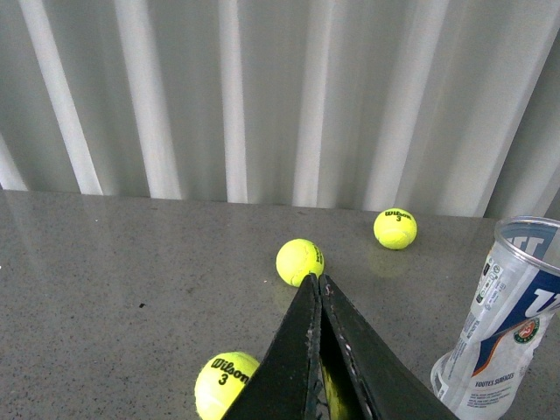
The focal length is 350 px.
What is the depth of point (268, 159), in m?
0.648
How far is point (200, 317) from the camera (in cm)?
44.2
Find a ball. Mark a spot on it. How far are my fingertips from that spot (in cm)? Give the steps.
Where the fingertips would meet: at (310, 288), depth: about 10.2 cm
Ball: at (395, 227), depth: about 56.7 cm
Forward = object depth - fingertip depth = 56.7 - 10.2 = 46.5 cm
Right of the fingertips: about 18.0 cm
Down from the fingertips: about -0.1 cm
Distance = sqrt(forward^2 + right^2 + down^2) = sqrt(46.5^2 + 18.0^2 + (-0.1)^2) = 49.9 cm
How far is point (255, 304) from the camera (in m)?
0.468
